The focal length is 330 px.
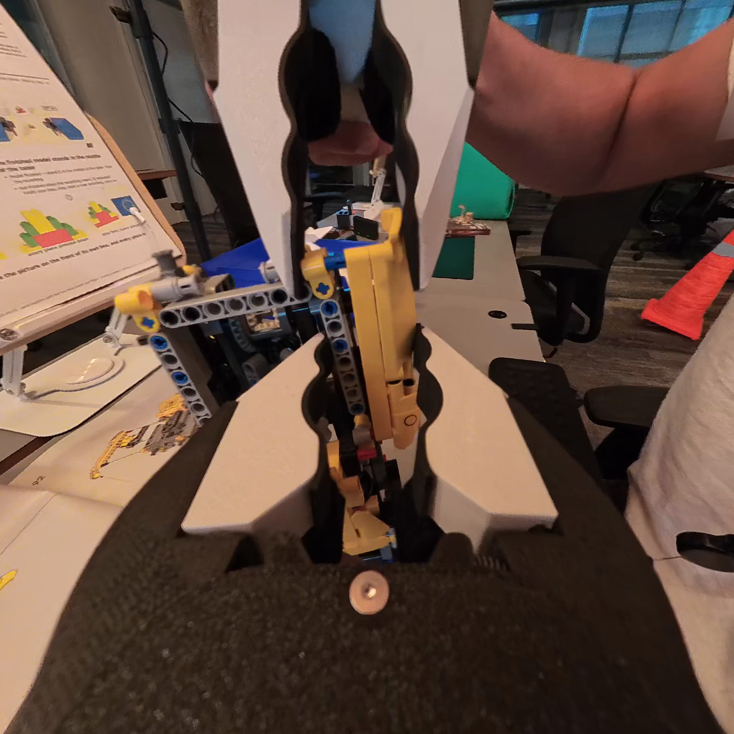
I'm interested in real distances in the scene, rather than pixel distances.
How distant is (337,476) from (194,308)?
0.086 metres

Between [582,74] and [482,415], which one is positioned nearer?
[482,415]

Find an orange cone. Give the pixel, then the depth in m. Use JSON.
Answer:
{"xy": [716, 266], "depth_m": 1.664}

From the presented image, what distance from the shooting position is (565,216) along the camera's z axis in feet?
3.992

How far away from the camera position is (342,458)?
14.4 centimetres

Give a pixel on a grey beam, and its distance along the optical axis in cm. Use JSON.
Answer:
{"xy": [226, 307], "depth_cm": 12.1}

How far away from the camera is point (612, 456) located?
1.753 ft

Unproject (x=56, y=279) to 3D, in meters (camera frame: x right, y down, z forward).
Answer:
(-0.347, -0.098, 0.380)

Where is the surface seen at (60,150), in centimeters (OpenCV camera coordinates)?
(-37.1, -26.2, 40.8)

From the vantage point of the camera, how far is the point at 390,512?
16.5 cm

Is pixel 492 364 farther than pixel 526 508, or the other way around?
pixel 492 364

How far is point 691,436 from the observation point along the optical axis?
258mm

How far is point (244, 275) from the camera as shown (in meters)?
0.588

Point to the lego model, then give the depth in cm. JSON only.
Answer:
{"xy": [379, 339], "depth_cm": 12.5}

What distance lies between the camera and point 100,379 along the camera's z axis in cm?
48.3

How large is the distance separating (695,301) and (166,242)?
2495 mm

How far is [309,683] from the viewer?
4.2 cm

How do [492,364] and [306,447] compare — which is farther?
[492,364]

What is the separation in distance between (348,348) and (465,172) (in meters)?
1.394

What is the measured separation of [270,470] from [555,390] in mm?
426
